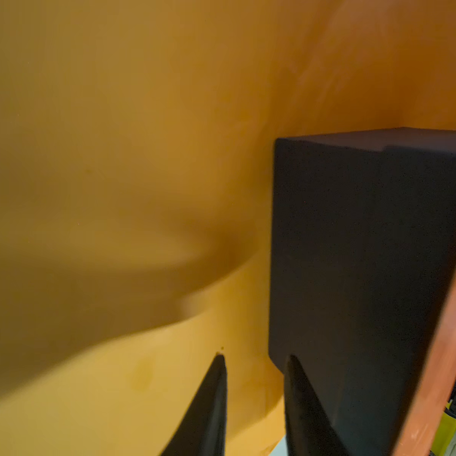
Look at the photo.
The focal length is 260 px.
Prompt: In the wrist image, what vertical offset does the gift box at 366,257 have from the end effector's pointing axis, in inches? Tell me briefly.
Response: 1.5 inches up relative to the gripper axis.

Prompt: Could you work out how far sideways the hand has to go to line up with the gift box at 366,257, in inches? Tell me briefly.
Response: 1.5 inches right or so.

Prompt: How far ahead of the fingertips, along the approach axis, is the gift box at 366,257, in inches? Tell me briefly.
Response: 0.6 inches along the approach axis.

